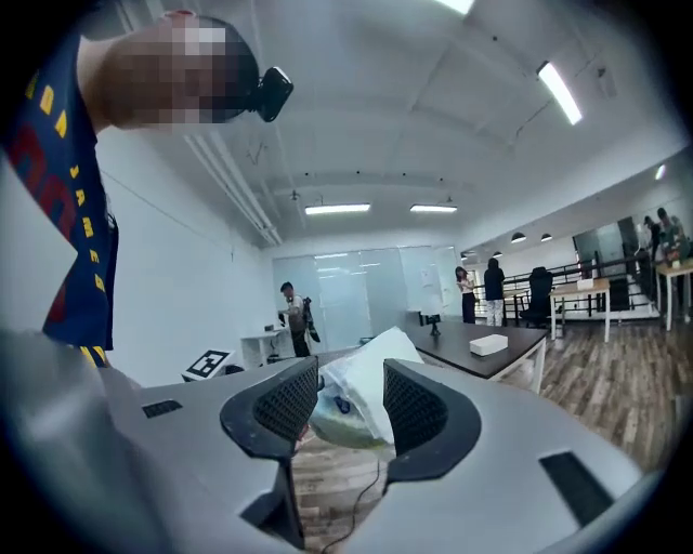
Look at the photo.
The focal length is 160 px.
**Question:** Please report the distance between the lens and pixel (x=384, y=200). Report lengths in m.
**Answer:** Approximately 3.900 metres.

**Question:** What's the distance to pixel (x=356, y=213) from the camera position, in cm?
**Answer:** Approximately 412.0 centimetres.

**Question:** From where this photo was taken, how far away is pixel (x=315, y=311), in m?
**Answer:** Approximately 3.650 metres.

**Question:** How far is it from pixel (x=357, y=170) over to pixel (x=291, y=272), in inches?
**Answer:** Approximately 104.0 inches.

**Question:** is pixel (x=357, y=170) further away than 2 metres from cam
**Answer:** Yes.

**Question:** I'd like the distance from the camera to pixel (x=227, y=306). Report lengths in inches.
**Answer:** Approximately 78.9 inches.

